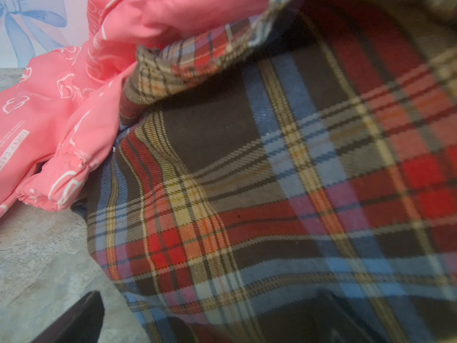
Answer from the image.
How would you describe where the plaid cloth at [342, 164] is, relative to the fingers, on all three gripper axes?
Right: 4.2 centimetres, up: 5.9 centimetres and forward: 0.1 centimetres
